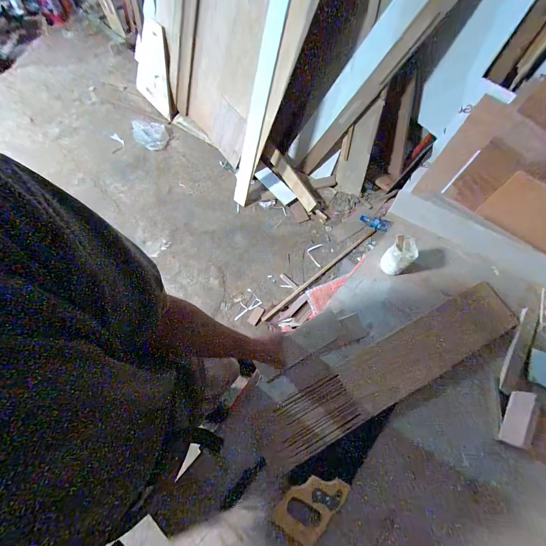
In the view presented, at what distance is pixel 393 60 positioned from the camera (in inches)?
47.94

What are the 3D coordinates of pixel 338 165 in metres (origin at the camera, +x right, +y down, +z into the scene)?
(0.411, -0.671, 1.707)

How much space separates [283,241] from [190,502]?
1.322 metres

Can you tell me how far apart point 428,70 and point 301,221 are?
0.944 m

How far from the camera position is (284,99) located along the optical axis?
1.598 metres

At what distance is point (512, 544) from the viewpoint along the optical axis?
0.532 meters

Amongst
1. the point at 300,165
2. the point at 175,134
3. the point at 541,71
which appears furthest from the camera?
the point at 175,134

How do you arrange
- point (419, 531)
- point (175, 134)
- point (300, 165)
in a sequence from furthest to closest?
point (175, 134)
point (300, 165)
point (419, 531)

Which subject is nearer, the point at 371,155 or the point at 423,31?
the point at 423,31

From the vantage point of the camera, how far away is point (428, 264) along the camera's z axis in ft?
2.498

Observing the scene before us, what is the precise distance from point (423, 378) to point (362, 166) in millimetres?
1370

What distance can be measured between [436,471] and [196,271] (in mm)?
1353

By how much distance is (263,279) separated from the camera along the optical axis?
1.547m

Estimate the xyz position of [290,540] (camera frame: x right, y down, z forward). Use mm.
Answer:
(33, 522, 533)

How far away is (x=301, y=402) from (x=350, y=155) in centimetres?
147.3

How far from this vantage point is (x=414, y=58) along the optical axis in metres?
1.236

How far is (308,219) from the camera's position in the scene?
168.7 cm

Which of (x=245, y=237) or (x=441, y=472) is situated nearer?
(x=441, y=472)

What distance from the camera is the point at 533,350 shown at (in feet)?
2.194

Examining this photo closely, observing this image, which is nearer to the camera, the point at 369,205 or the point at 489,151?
the point at 489,151

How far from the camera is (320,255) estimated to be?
1.603 metres

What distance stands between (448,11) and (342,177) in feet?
2.726

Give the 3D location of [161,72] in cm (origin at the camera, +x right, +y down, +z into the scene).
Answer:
(-91.8, -164.3, 224.4)
